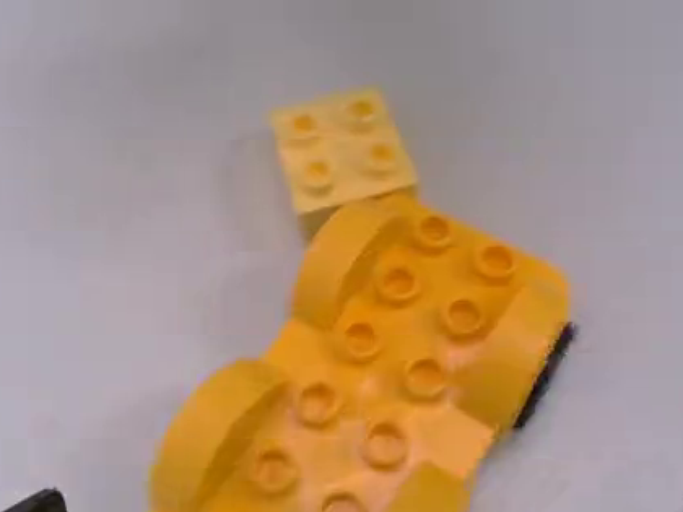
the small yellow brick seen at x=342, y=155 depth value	6.6 inches.
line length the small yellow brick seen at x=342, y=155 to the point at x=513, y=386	3.0 inches.
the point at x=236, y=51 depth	8.8 inches.
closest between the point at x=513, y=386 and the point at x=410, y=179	The point at x=513, y=386.
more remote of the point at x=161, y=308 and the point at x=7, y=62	The point at x=7, y=62.
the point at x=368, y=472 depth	4.8 inches.
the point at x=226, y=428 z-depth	4.7 inches.
